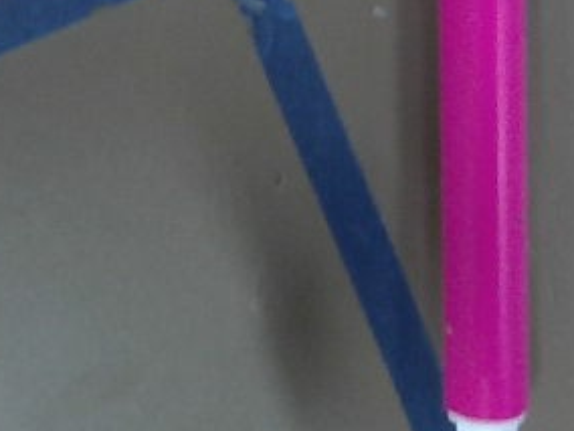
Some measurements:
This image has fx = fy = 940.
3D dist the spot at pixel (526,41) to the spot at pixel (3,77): 0.10 m
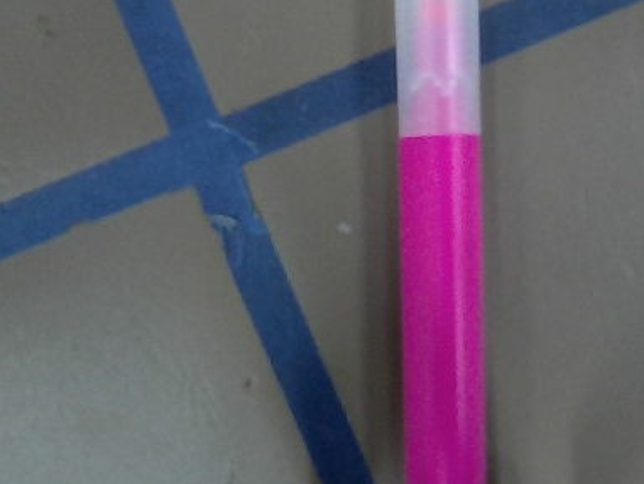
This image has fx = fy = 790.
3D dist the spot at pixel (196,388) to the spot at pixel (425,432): 0.05 m
